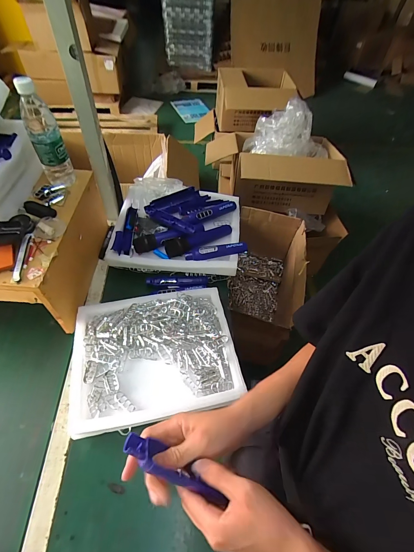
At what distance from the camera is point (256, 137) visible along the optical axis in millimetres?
1516

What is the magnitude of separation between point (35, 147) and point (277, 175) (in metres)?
1.000

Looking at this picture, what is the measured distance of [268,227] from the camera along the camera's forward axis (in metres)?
1.246

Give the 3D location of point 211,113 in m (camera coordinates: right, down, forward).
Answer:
(0.033, -1.317, 2.271)

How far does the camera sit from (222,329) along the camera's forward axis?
668mm

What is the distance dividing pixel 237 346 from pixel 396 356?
2.771ft

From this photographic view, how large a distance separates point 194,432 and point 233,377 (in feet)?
0.937

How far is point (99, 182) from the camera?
32.64 inches

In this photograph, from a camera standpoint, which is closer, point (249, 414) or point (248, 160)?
point (249, 414)

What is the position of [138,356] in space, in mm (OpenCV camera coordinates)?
(-154, 181, 630)

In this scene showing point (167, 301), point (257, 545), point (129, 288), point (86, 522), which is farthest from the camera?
point (129, 288)

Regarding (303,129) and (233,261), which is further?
(303,129)

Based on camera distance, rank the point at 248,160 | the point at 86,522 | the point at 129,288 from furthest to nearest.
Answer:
the point at 248,160 → the point at 129,288 → the point at 86,522

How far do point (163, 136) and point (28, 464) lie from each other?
1.263 meters

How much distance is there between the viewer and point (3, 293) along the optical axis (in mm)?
545

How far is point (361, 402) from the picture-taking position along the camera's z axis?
283 millimetres

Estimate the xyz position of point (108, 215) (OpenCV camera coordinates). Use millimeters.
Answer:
(-323, -199, 918)

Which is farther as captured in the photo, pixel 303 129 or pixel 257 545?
pixel 303 129

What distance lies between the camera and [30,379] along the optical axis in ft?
2.025

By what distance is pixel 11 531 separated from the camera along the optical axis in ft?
1.548

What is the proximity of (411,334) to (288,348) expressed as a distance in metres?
0.958

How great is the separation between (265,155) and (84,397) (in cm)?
129.5

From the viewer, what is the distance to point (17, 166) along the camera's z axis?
2.015 feet
